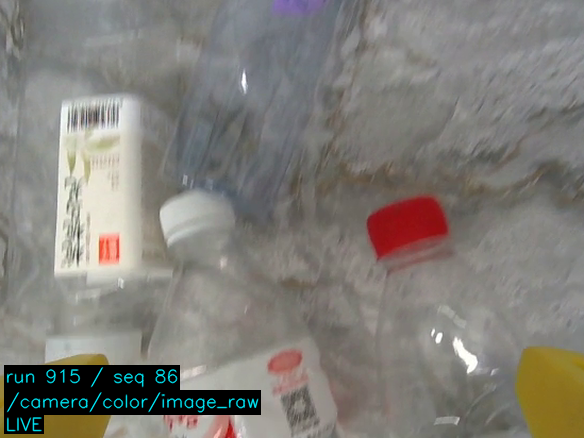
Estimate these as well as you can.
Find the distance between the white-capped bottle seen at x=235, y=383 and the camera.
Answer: 14.4 cm, roughly.
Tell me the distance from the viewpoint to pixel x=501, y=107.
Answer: Depth: 19.9 cm.
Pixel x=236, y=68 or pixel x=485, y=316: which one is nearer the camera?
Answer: Pretty sure it's pixel x=485, y=316.
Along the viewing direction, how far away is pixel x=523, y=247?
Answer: Roughly 18.5 cm.
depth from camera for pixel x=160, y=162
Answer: The depth is 20.6 cm.
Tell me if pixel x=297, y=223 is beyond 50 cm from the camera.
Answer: Nope
